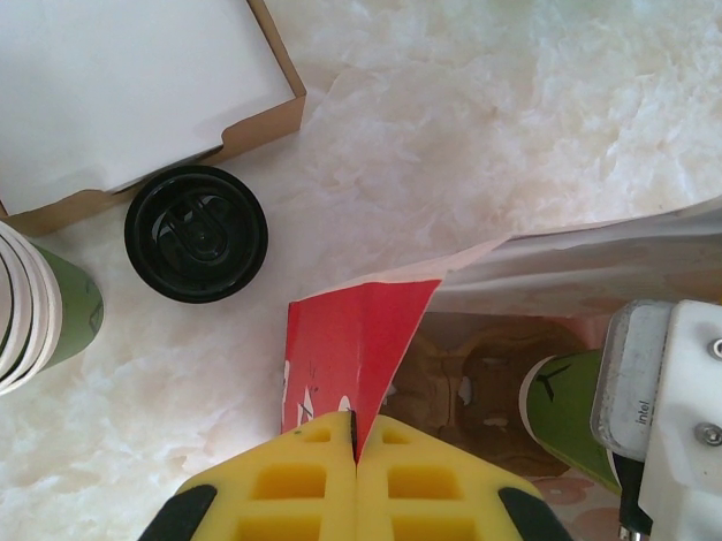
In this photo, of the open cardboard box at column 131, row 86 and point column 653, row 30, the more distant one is point column 653, row 30.
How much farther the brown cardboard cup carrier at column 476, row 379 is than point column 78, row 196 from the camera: 60 mm.
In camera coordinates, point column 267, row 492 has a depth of 71 mm.
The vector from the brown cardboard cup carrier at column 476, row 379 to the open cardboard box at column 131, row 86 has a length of 312 mm.
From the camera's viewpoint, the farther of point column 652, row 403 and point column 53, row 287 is point column 53, row 287.
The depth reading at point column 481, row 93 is 385 mm.
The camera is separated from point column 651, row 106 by 420 mm.
